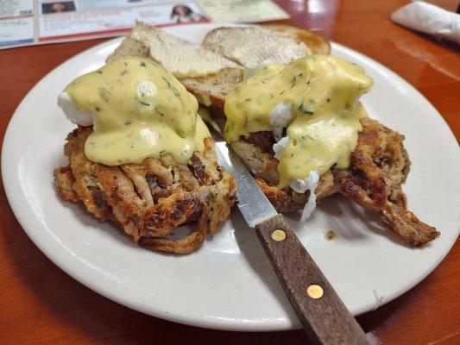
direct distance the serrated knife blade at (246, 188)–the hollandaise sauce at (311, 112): 0.051 m
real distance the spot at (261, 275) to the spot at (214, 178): 0.052 m
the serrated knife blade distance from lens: 0.314 m
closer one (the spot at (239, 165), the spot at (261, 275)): the spot at (261, 275)
